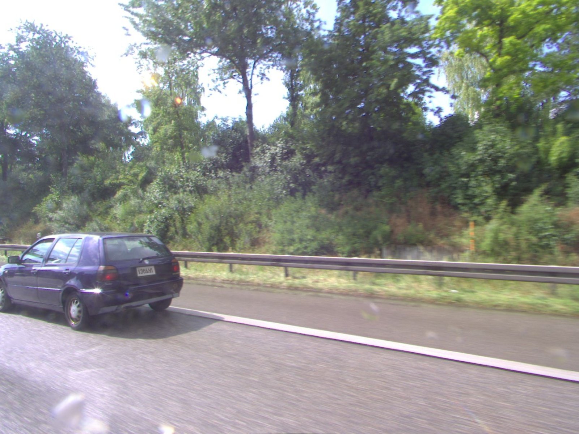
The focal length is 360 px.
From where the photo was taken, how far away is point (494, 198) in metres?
10.1

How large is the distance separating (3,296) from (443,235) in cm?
1116

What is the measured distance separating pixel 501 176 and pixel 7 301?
12.7m

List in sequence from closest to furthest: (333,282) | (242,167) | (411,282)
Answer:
(411,282) < (333,282) < (242,167)

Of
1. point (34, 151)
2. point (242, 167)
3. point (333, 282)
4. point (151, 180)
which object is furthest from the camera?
point (34, 151)

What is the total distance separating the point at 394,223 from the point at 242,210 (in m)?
7.07

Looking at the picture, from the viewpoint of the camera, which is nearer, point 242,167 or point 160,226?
point 160,226

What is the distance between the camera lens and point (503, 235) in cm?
903

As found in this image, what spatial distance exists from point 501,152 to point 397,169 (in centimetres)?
431

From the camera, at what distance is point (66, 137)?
29859 mm

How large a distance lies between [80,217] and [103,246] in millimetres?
19879

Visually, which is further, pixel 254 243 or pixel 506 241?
pixel 254 243

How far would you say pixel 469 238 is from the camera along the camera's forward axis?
32.4 ft

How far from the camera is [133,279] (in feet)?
17.5

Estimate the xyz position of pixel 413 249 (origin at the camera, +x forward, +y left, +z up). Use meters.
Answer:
(11.13, -3.92, -0.99)

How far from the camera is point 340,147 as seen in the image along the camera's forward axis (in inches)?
571

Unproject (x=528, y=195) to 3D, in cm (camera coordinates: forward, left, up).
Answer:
(1061, -722, 64)

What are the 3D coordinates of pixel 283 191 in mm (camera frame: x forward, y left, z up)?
(15695, 247, 1101)

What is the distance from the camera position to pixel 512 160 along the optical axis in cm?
1074

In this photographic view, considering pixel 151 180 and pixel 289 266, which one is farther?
pixel 151 180

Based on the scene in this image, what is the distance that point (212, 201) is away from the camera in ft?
54.2

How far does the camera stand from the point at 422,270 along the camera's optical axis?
24.5 feet

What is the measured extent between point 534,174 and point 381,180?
17.0ft
